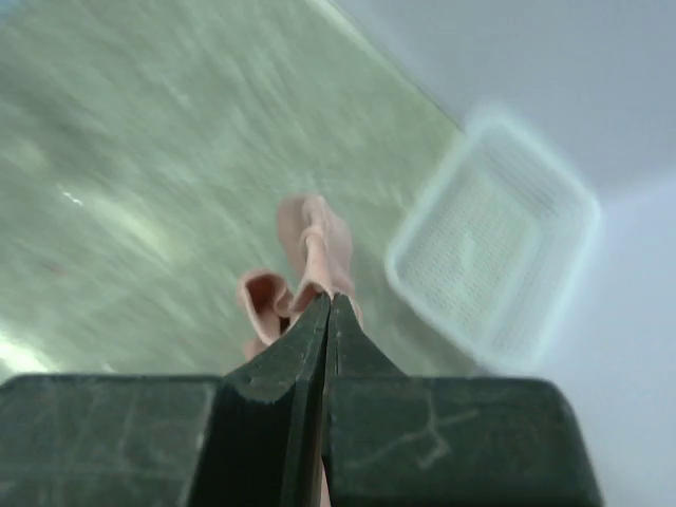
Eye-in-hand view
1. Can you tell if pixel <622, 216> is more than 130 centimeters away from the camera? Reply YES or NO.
NO
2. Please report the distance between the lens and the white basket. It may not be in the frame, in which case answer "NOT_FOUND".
Around 71.1 centimeters
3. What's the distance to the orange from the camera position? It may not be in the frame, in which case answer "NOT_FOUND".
NOT_FOUND
